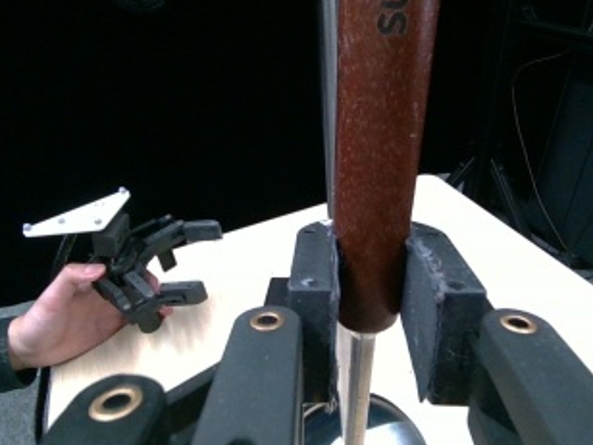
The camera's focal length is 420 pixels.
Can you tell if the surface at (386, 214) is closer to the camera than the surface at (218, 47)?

Yes

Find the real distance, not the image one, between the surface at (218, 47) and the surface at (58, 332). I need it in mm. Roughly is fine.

The actual distance between the surface at (218, 47) and the surface at (58, 332) is close to 626mm.

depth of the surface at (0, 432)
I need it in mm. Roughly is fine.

The surface at (0, 432) is at a depth of 1162mm.

